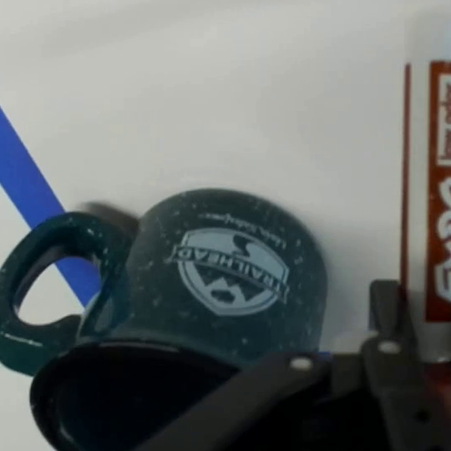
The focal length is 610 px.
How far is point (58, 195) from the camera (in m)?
0.282
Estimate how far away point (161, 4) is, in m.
0.216
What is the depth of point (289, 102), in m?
0.235
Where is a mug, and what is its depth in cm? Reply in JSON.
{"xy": [208, 302], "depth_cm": 21.1}
